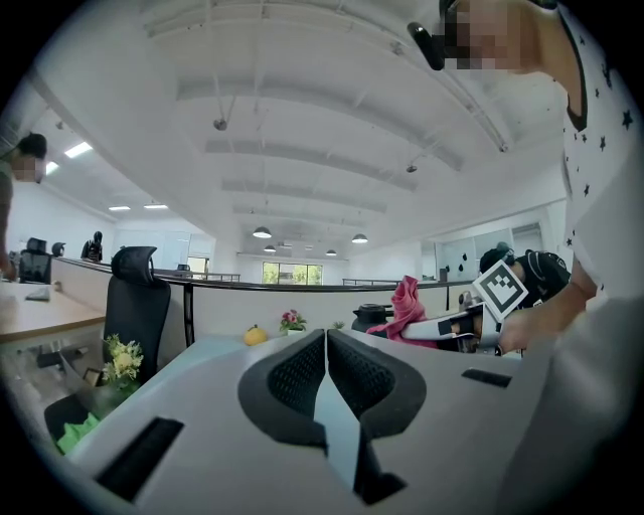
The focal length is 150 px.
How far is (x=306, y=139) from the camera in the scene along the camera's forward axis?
8.612ft

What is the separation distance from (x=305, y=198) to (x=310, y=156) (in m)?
1.514

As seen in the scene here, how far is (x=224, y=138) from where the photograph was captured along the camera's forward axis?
7.648ft

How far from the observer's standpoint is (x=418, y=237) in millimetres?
4111

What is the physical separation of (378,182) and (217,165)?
4.258m

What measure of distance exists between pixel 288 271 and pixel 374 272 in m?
3.446

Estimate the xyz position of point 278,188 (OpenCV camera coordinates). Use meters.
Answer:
(-1.318, -2.014, 4.238)

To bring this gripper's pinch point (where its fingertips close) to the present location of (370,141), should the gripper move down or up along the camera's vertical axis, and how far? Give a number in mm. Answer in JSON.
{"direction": "up", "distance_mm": 2369}

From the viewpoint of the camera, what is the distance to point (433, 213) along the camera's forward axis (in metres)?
3.627

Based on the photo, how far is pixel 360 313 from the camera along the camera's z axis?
1.556 ft

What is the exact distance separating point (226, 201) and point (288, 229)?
8.884 ft

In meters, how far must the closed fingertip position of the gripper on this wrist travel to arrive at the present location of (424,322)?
0.171

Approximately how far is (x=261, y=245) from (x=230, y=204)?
2119mm

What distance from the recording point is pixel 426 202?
3817 millimetres

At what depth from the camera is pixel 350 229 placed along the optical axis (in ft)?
21.294

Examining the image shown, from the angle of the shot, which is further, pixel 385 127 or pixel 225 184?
pixel 225 184

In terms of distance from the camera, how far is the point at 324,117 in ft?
6.859

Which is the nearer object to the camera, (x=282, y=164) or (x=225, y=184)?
(x=282, y=164)

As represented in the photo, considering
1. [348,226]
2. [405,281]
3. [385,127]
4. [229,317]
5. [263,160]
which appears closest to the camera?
[405,281]

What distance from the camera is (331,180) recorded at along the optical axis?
155.57 inches

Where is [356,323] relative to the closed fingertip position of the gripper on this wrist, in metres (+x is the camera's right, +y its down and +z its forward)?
(0.106, 0.171, 0.364)

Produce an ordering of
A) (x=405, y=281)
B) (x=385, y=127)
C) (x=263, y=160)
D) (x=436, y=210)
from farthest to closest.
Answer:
(x=436, y=210) → (x=263, y=160) → (x=385, y=127) → (x=405, y=281)

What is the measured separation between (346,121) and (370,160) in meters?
1.310

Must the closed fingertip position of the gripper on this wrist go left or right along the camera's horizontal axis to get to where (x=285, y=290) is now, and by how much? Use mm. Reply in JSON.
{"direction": "left", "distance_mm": 191}

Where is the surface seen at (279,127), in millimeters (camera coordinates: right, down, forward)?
(-805, -2409, 2288)

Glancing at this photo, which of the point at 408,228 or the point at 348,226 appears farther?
the point at 348,226

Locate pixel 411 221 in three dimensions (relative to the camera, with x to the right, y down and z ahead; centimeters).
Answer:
(280.7, -108.1, 436.9)
